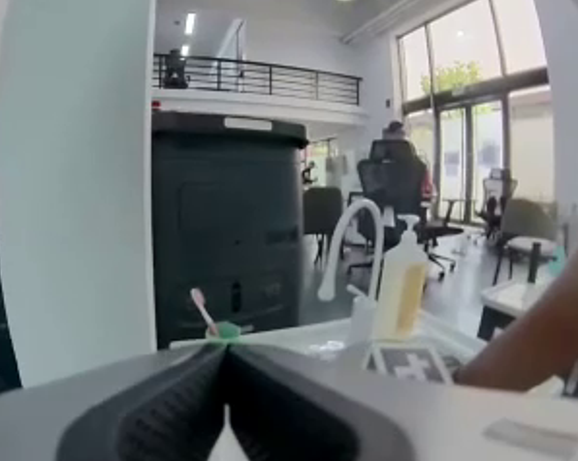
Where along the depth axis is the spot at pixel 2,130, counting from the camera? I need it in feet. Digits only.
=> 0.8
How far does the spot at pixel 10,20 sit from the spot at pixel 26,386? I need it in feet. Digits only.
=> 1.8
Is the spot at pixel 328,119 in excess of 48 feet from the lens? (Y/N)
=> N.
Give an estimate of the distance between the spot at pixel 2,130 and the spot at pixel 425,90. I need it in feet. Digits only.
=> 22.9
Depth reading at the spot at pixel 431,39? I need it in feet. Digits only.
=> 17.4
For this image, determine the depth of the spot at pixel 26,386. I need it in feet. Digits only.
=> 1.1
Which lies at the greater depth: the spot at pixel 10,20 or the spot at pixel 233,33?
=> spot at pixel 233,33
